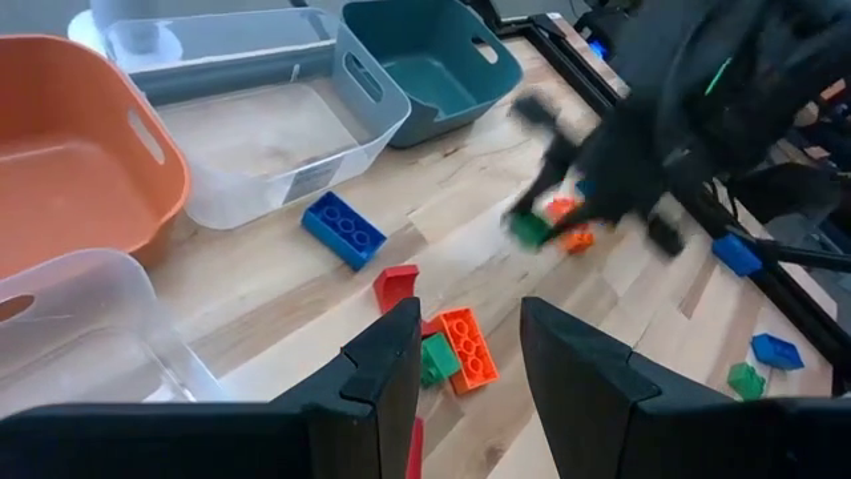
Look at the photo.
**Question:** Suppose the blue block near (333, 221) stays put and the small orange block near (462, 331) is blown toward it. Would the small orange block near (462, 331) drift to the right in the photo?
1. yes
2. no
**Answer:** 2

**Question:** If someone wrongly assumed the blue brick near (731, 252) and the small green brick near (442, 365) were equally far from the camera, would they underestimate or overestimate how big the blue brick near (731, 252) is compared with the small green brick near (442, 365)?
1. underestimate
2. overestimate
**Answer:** 1

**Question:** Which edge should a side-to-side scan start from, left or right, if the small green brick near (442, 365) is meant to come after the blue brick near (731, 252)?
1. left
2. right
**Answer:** 2

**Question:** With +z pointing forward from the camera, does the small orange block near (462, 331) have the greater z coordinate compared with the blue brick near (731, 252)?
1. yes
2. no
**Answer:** 2

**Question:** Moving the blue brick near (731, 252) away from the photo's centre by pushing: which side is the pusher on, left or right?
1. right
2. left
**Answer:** 2

